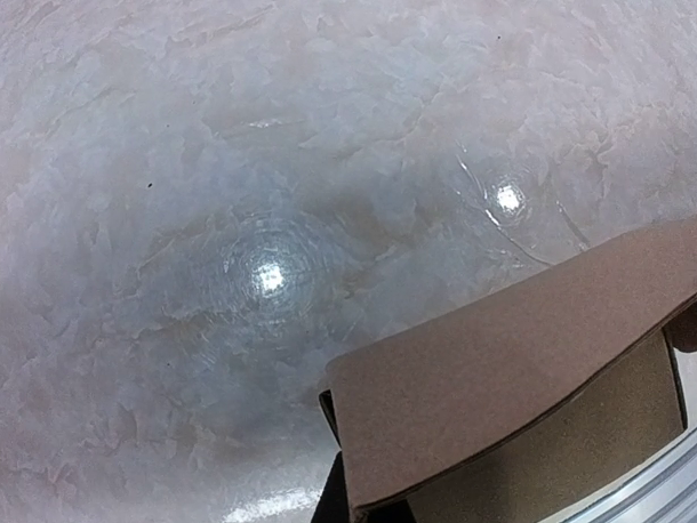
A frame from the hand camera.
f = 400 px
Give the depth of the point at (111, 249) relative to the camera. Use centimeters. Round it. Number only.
21
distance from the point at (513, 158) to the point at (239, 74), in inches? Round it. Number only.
7
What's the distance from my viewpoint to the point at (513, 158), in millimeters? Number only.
227
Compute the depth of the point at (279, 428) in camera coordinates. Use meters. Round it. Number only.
0.19
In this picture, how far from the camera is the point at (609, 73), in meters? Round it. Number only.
0.25
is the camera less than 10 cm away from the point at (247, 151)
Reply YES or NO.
NO
